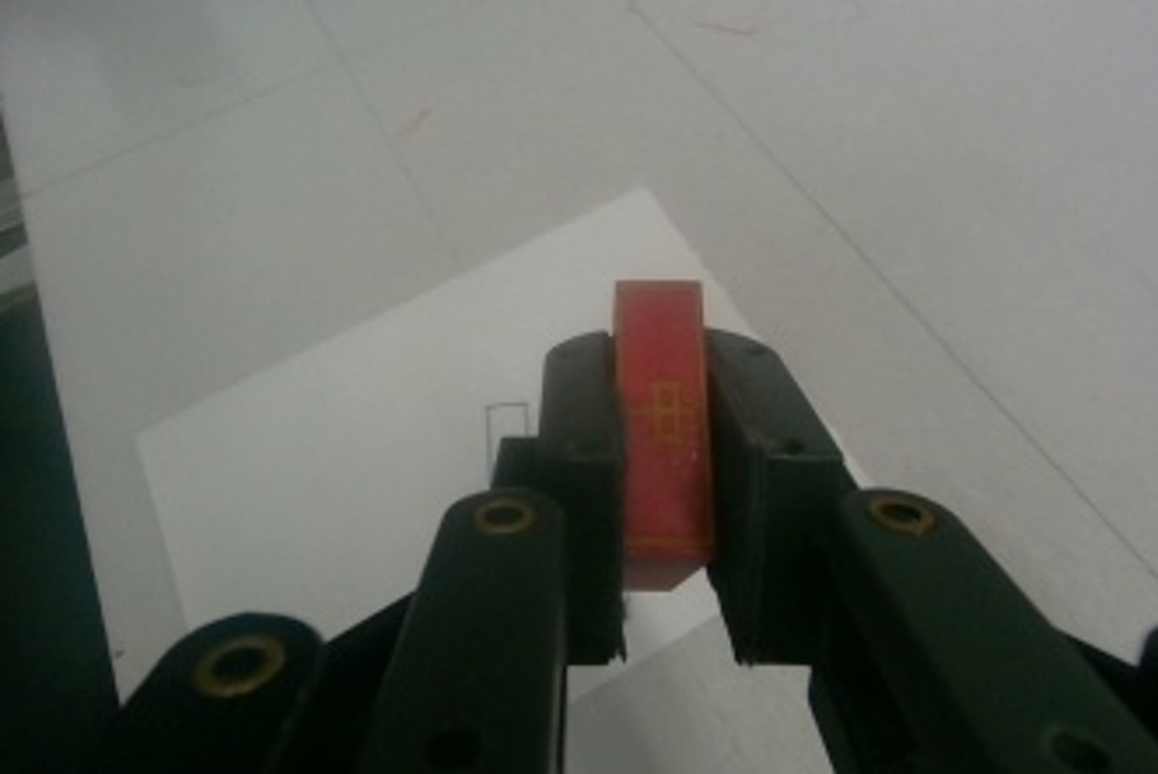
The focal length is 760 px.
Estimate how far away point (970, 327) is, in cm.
18.4
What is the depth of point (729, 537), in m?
0.082
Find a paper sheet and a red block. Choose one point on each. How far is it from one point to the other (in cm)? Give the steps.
Paper sheet: at (355, 443), depth ≈ 18.3 cm
Red block: at (662, 422), depth ≈ 9.2 cm
Difference across the image ≈ 6.6 cm
Depth difference = 18.3 - 9.2 = 9.1 cm
Total distance = √(difference across the image² + depth difference²) = √(6.6² + 9.1²) = 11.2 cm
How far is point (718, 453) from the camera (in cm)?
8.8
